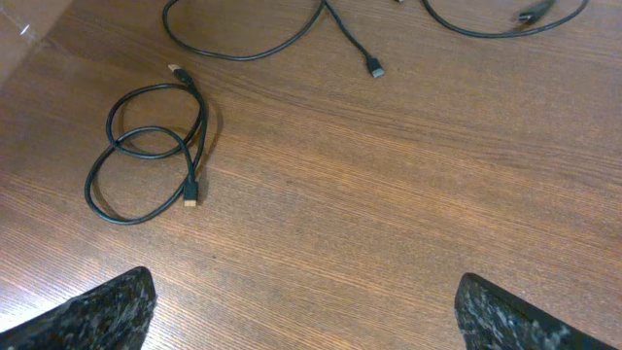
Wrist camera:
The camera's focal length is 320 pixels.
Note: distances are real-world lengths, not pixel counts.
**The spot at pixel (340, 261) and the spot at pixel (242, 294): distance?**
10.3 centimetres

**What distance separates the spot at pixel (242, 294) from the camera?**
31.3 centimetres

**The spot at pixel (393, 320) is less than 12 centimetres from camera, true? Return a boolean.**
False

